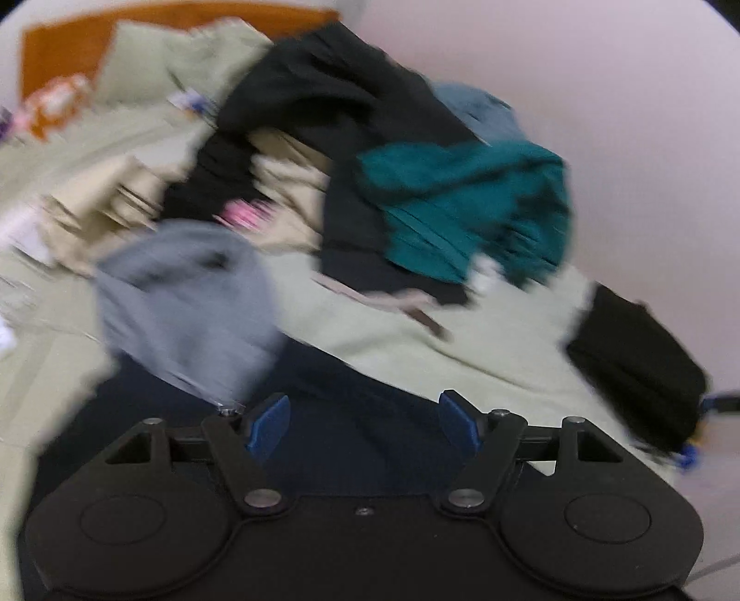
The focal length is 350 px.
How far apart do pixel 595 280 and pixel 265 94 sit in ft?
3.205

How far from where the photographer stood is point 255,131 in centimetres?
55.4

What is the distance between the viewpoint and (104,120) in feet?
2.379

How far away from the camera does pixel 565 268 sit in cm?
82.4

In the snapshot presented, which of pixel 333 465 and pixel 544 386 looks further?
pixel 544 386

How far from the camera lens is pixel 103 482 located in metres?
0.055

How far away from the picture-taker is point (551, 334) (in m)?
0.605

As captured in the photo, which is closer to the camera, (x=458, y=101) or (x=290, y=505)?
(x=290, y=505)

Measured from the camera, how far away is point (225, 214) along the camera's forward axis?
0.513 m

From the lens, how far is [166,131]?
759mm

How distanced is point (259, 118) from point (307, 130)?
92mm

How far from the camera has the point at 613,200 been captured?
29.54 inches

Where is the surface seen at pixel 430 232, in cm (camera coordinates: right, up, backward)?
(10.8, 15.1, -56.0)

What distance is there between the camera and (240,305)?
351 mm

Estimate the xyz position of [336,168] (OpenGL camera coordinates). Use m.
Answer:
(-0.050, 0.262, -0.547)

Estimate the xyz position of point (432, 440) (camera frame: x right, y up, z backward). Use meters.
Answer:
(0.070, -0.123, -0.347)

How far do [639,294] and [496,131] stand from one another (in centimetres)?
61.6

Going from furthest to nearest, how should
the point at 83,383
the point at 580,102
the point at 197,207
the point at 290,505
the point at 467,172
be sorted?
the point at 580,102 → the point at 467,172 → the point at 197,207 → the point at 83,383 → the point at 290,505

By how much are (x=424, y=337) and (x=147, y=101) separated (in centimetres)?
123.7

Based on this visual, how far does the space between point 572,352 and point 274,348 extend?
544mm

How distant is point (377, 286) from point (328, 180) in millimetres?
206

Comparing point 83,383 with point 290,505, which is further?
point 83,383

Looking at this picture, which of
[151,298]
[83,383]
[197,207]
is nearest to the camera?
[83,383]
